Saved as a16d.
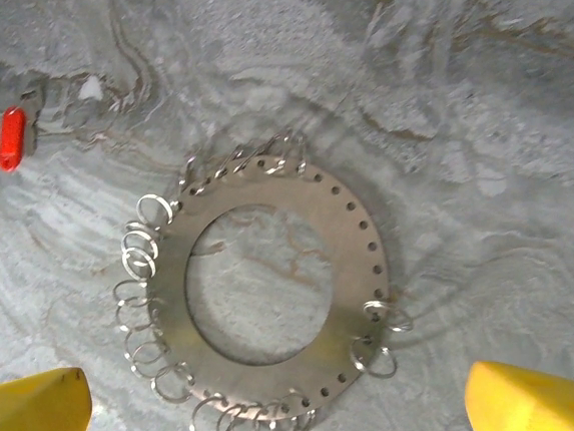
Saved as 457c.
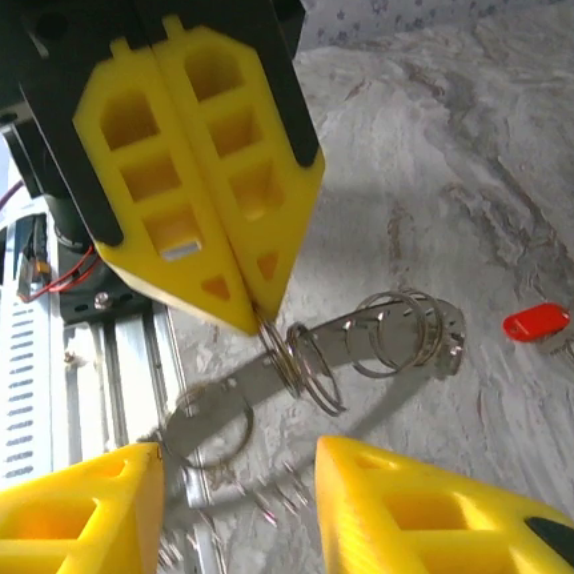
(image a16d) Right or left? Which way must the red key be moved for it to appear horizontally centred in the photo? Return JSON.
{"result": "right"}
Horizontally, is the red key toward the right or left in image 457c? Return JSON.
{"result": "right"}
